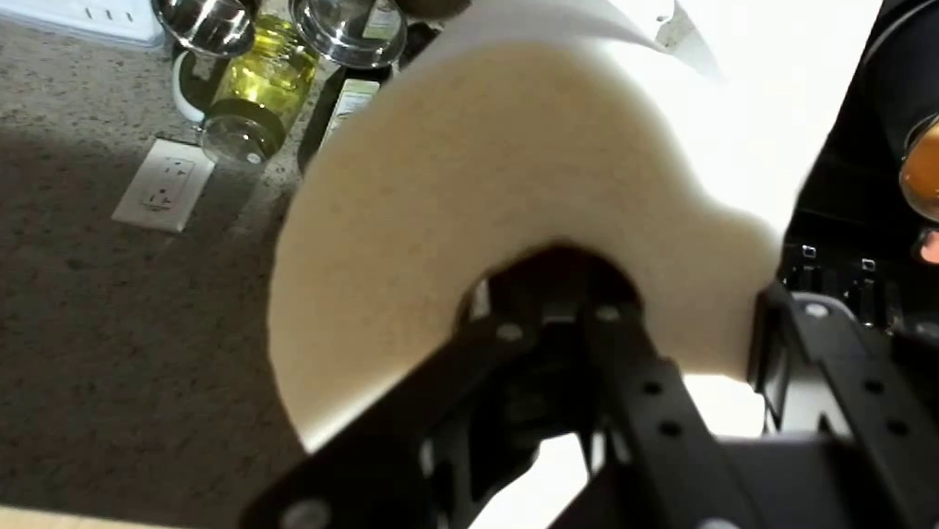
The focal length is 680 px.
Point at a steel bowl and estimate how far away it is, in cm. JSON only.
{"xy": [345, 13], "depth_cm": 78.3}
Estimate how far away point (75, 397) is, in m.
0.59
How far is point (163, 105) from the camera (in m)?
0.79
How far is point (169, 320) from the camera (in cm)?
65.0
